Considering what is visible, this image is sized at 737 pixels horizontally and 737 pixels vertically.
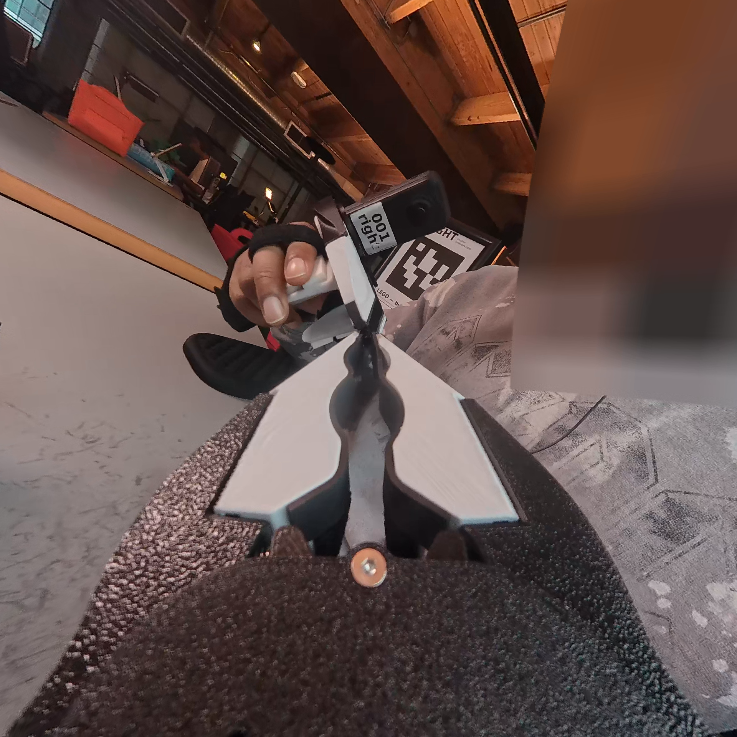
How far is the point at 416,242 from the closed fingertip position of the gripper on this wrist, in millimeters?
739

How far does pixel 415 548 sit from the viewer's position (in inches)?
9.36

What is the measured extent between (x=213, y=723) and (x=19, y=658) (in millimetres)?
154

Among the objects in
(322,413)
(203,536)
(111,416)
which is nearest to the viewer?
(203,536)

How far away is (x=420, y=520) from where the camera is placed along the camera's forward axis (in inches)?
2.73

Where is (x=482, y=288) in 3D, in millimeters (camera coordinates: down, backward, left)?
(-93, -359, -133)

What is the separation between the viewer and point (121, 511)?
0.182m

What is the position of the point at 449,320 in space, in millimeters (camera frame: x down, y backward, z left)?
(-55, -356, -93)

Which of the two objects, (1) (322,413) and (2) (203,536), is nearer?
(2) (203,536)

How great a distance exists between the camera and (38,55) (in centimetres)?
326.4

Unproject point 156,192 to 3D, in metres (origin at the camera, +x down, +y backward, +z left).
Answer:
(-0.689, -1.214, 0.831)

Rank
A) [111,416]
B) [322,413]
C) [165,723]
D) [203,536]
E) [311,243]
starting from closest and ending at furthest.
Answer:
1. [165,723]
2. [203,536]
3. [322,413]
4. [311,243]
5. [111,416]

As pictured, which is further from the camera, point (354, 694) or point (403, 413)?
point (403, 413)

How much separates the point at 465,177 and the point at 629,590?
16.289ft

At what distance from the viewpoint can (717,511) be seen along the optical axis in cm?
17.4

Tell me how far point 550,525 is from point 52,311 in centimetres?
42.4

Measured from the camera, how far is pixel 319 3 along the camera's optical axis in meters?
2.877

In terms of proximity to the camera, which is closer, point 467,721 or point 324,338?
point 467,721

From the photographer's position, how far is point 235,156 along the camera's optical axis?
4.896 m

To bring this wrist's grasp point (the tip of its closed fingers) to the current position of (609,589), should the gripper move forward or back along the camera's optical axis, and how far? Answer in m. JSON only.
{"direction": "back", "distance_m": 0.100}

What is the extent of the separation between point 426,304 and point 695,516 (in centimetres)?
31.4

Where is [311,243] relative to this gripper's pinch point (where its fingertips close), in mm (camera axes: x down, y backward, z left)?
(-64, -42, 36)

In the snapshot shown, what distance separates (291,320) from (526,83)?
360.6 centimetres

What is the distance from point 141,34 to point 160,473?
235.45 inches

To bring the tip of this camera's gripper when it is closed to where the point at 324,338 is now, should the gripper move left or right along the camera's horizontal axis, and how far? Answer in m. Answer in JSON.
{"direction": "left", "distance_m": 0.030}

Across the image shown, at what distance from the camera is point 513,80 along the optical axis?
2.575 m

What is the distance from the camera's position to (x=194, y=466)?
0.239 ft
